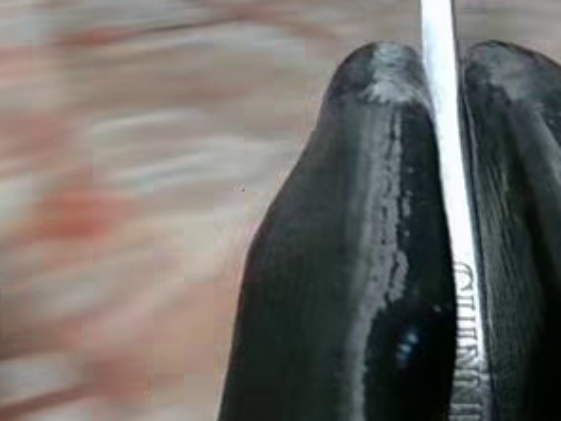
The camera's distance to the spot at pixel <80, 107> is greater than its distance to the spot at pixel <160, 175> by 0.101 m.
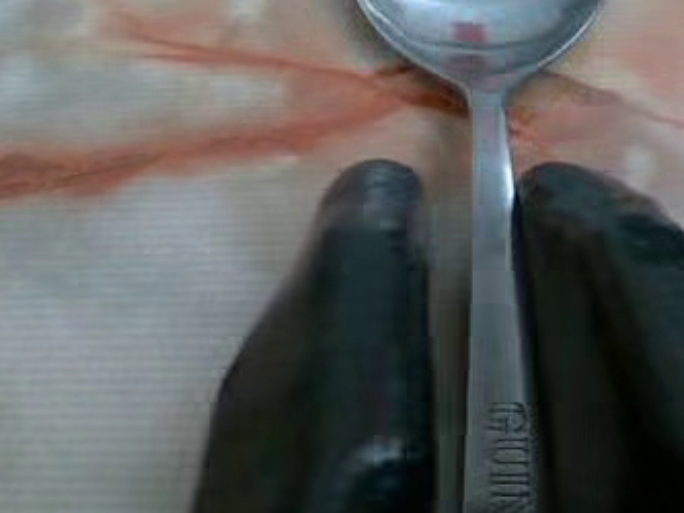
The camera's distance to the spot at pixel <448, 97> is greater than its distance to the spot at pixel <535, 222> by 0.024 m.
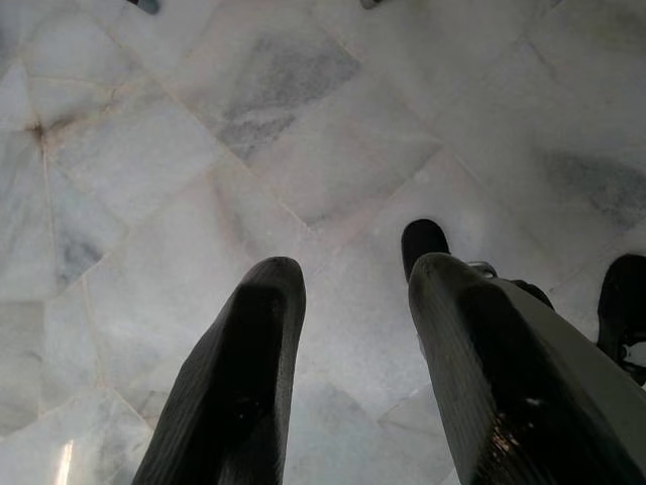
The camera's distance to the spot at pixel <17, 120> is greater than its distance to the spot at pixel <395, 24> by 0.124 m.
